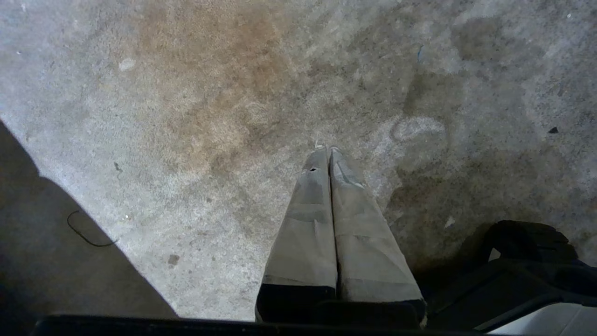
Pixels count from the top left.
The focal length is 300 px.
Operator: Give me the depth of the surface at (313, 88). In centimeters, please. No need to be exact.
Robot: That's 47 centimeters.
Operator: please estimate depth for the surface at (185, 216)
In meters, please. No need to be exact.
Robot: About 0.53 meters.
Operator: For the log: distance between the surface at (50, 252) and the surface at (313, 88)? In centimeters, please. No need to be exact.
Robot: Close to 57 centimeters.
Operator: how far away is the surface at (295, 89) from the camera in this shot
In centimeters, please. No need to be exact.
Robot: I'd say 47 centimeters.
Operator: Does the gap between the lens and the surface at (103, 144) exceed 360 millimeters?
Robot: Yes
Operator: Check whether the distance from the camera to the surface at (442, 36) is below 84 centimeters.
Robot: Yes
